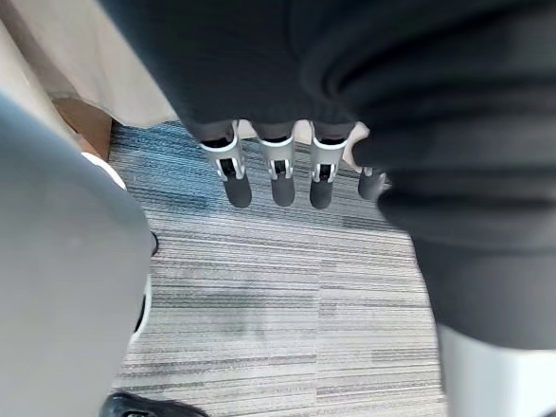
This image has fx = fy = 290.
**Distance from the surface at column 122, row 149 to the surface at column 345, row 404?**
They're about 26.6 inches apart.

**How far would I have to move to get from the surface at column 16, row 226 to the surface at column 364, row 161 in a straight line?**
Around 3.9 inches.

**I'd like the distance from the camera to the surface at column 122, row 149.**
About 21.5 inches from the camera.

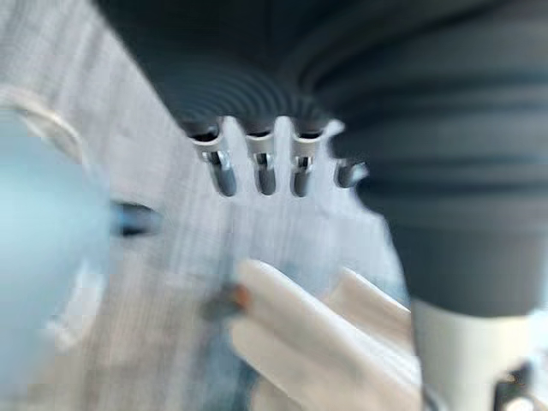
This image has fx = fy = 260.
**Distance from the surface at column 423, row 158 to the surface at column 491, row 333?**
They're about 2.0 inches apart.

**How far would I have to move to get from the surface at column 198, row 50 to the surface at column 218, row 47 in a straight line?**
Around 0.2 inches.

**I'd like the distance from the camera to the surface at column 213, row 285.**
About 23.4 inches from the camera.

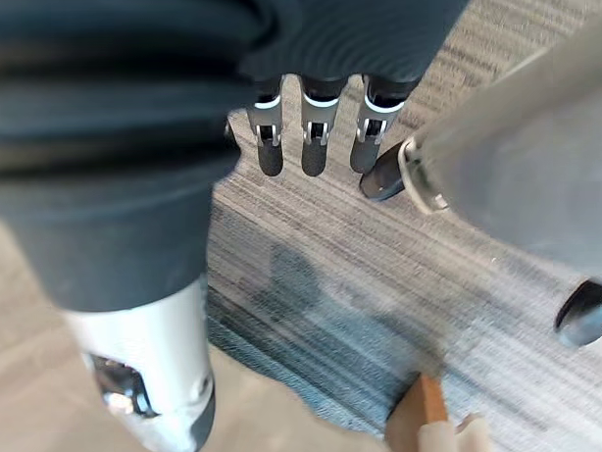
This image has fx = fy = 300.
**Distance from the surface at column 415, row 20 to the surface at column 425, row 222?**
They're about 19.4 inches apart.

**How far would I have to move to get from the surface at column 596, row 442 to the surface at column 274, row 222 in a straight line?**
Around 27.5 inches.

**I'd like the distance from the camera to the surface at column 178, row 312.**
About 2.7 inches from the camera.

